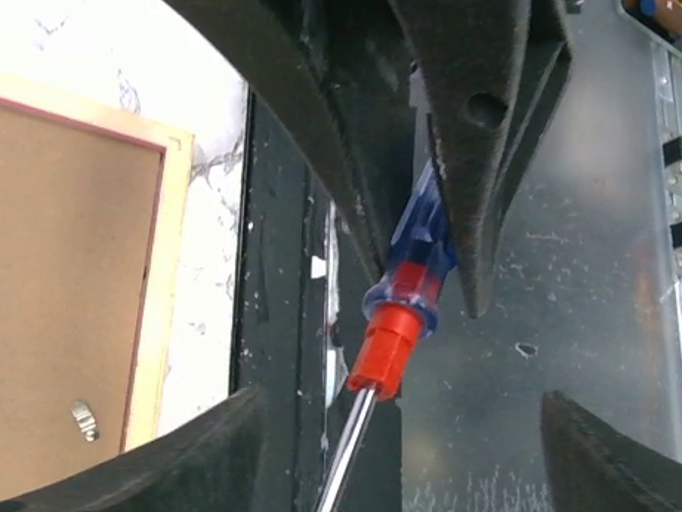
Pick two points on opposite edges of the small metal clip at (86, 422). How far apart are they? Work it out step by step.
Real size ~ 2.3 cm
Edge pixels: (76, 401), (95, 439)
Size in pixels = sqrt((95 - 76)**2 + (439 - 401)**2) = 42 px
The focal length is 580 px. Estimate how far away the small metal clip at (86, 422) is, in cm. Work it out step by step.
Depth = focal length * real size / size in pixels = 580 * 2.3 / 42 = 31.8 cm
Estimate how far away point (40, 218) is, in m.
0.318
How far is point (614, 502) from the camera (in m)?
0.092
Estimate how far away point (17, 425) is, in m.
0.296
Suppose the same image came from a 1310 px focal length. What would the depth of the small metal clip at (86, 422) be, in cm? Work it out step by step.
Depth = focal length * real size / size in pixels = 1310 * 2.3 / 42 = 71.7 cm
